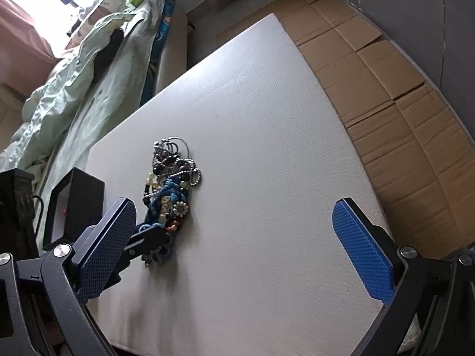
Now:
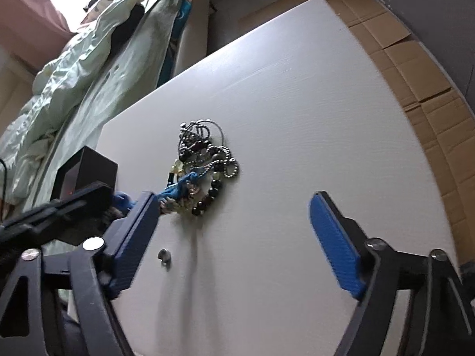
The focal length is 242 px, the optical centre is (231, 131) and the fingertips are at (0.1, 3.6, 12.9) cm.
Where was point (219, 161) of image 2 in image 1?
[185, 171]
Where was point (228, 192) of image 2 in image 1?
[194, 198]
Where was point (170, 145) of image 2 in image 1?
[146, 162]
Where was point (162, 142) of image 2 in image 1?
[140, 158]
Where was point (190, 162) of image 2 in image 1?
[163, 174]
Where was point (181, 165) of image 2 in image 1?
[156, 178]
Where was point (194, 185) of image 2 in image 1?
[166, 194]
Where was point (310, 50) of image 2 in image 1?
[261, 67]
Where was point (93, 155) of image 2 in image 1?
[82, 176]
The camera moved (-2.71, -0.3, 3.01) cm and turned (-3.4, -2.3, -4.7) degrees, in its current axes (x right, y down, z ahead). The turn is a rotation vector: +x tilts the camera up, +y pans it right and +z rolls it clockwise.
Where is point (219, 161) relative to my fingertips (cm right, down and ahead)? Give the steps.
In image 1: (185, 171)
Lens distortion: small
With the camera's turn undone = (185, 171) rotated by (3.4, 2.3, 4.7) degrees = (193, 153)
Shift in x = 193 - 219 = -26 px
Pixels from centre = 193 - 231 = -38 px
Depth = (focal length * move right - pixels from centre * move ahead) / shift = (242 * (-2.71) - (-38) * 3.01) / (-26) = (-655.82 - (-114.38)) / (-26) = -541.44 / (-26) = 20.8 cm
Right of the camera = (x - centre x) * depth / focal length = (219 - 231) * 20.8 / 242 = -1.0 cm
Down from the camera = (y - centre y) * depth / focal length = (161 - 131) * 20.8 / 242 = 2.6 cm
Offset = (right, down, depth) - fingertips = (-1.0, 2.6, 20.8) - (0.1, 3.6, 12.9) = (-1.1, -1.0, 7.9) cm
If I closed now, would that point be between the fingertips? no
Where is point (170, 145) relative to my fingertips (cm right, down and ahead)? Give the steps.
In image 1: (146, 162)
Lens distortion: too large to triangulate
Depth ~ 26.6 cm
Right of the camera ~ -6.9 cm
Down from the camera ~ 1.5 cm
Offset = (right, down, depth) - fingertips = (-6.9, 1.5, 26.6) - (0.1, 3.6, 12.9) = (-7.0, -2.1, 13.7) cm
If I closed now, would that point be between the fingertips? no
